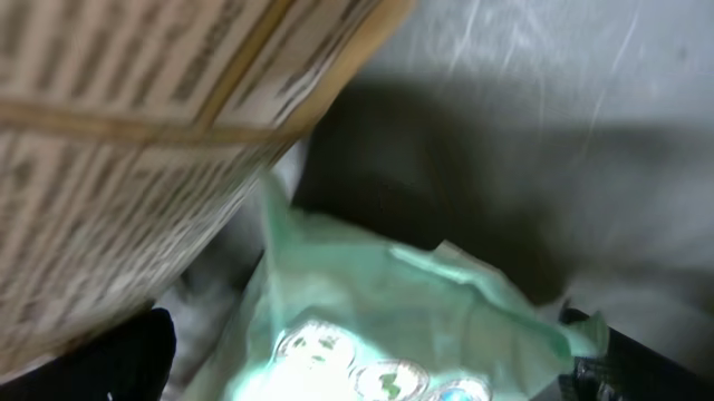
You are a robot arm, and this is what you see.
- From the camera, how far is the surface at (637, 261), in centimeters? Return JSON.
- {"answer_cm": 9.1}
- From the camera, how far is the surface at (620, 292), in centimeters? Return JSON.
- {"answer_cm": 9.6}
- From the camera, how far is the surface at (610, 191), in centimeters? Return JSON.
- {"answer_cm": 8.2}
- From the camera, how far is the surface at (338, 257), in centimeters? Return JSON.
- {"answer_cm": 8.5}
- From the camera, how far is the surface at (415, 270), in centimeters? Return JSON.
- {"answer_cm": 8.8}
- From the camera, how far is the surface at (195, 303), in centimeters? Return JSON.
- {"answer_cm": 11.2}
